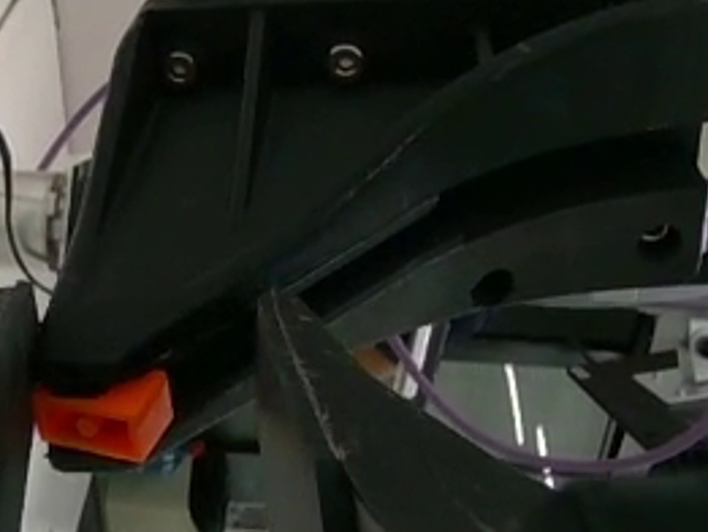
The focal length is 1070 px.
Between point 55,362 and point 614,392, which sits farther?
point 614,392

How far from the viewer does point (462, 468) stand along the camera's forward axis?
0.282 feet

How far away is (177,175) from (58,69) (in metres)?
0.822

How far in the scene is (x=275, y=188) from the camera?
165mm

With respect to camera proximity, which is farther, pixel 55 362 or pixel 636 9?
pixel 636 9

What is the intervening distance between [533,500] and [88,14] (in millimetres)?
898

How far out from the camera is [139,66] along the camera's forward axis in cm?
18.3

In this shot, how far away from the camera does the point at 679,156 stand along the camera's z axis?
7.82 inches

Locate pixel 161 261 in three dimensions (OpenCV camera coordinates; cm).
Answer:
(-2.8, -0.1, 15.1)

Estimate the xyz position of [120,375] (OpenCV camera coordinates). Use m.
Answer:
(-0.031, 0.014, 0.139)

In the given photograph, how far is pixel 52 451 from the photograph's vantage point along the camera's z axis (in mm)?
144

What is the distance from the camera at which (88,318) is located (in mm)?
142

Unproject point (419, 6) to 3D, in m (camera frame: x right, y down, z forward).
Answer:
(0.011, -0.045, 0.184)

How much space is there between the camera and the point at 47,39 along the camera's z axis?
0.897 meters

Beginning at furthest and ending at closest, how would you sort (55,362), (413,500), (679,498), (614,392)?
(614,392), (55,362), (413,500), (679,498)

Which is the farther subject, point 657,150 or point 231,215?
point 657,150

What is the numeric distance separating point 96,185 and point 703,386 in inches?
40.87

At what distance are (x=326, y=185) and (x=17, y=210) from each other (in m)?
0.529

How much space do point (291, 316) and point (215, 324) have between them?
2.3 centimetres

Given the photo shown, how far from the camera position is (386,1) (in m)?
0.184

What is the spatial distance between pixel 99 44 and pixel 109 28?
21 mm

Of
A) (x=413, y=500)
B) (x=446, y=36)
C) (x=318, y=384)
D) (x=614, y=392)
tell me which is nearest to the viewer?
(x=413, y=500)

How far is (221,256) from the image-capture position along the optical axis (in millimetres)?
152
